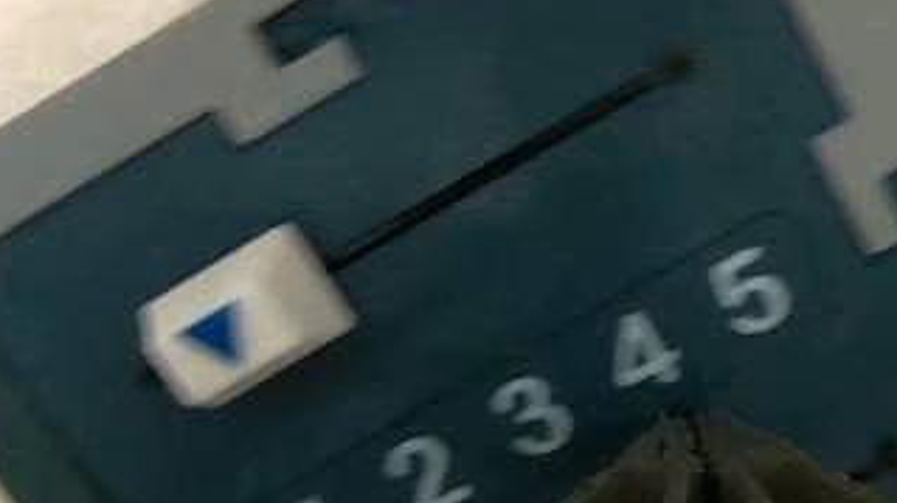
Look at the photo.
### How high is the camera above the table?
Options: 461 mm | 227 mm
227 mm

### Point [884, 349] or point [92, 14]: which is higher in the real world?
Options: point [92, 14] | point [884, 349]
point [884, 349]

